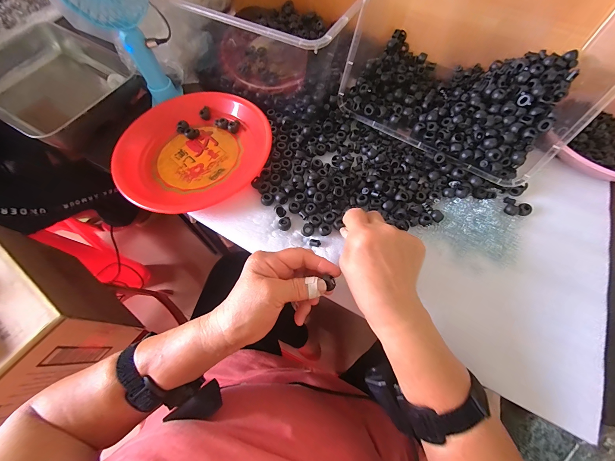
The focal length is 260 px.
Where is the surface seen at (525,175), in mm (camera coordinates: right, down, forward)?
(294, -75, 353)

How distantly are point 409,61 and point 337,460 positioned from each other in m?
0.56

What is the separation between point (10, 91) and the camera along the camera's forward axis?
48.8 centimetres

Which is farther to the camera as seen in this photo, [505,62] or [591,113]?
[505,62]

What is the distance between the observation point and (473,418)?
0.753 feet

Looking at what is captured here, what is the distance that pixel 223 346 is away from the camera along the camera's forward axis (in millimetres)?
258

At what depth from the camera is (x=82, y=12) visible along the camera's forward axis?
13.43 inches

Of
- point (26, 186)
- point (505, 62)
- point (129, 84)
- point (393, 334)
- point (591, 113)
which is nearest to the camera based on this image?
point (393, 334)

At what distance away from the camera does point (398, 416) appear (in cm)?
27.6

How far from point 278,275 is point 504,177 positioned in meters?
0.35

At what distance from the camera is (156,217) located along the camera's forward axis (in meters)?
1.14

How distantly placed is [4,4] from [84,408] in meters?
0.86

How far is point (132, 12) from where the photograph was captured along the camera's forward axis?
36.6cm

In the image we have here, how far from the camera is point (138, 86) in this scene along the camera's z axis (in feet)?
1.51

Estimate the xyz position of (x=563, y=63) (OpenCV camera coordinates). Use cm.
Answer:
(34.8, -22.7, 35.7)

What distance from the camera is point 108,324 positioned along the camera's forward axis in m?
0.48

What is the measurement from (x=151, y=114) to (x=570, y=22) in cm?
65.3

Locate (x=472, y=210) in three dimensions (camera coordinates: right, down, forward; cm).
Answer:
(22.6, -2.7, 35.9)

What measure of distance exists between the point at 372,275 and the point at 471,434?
0.519 feet

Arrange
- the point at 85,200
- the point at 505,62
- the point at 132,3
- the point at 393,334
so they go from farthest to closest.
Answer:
the point at 85,200
the point at 505,62
the point at 132,3
the point at 393,334

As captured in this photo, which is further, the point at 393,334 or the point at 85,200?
the point at 85,200

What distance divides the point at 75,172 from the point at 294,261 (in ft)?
2.32

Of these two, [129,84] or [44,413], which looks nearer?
[44,413]
